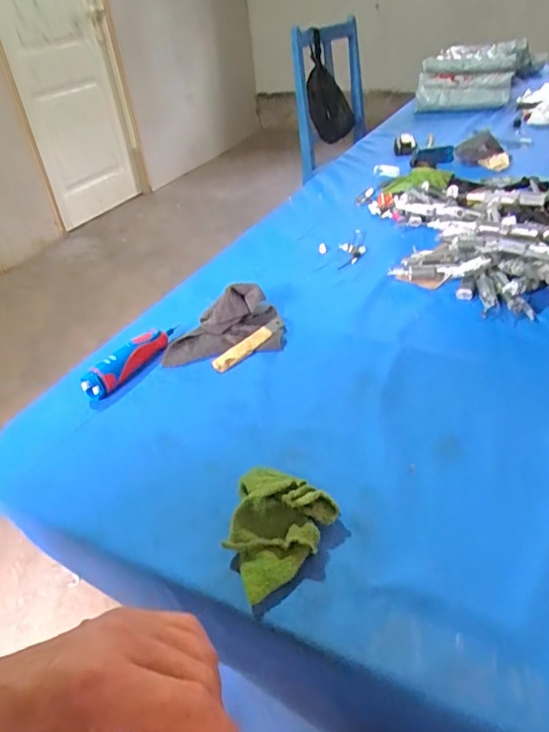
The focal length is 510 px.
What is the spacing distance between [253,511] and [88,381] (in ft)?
0.936

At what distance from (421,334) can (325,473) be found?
245 millimetres

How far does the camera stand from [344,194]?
1051 millimetres

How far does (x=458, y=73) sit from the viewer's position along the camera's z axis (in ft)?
5.016

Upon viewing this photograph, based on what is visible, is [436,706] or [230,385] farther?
[230,385]

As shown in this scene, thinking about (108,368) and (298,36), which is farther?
(298,36)

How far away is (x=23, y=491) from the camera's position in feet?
1.692

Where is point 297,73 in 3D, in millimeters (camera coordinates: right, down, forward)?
(75, -940, 1651)

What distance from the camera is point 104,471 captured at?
518 mm

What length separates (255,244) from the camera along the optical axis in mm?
889

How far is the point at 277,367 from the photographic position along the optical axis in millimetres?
612

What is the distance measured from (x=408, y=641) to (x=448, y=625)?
0.100 feet

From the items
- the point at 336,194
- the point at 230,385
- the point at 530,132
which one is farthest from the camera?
the point at 530,132

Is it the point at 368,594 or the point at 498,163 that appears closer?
the point at 368,594

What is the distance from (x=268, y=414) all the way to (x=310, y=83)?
1.595 meters

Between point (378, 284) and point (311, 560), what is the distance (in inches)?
17.53

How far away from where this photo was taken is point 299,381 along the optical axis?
0.578 meters

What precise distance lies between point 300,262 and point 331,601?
0.564m

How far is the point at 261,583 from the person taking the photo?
383mm

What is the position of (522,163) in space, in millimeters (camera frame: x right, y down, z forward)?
(516, -420, 1070)

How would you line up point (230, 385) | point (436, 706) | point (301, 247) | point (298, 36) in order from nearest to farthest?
point (436, 706) → point (230, 385) → point (301, 247) → point (298, 36)

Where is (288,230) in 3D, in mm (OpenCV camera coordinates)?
(25, -239, 907)

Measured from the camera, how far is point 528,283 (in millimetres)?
639
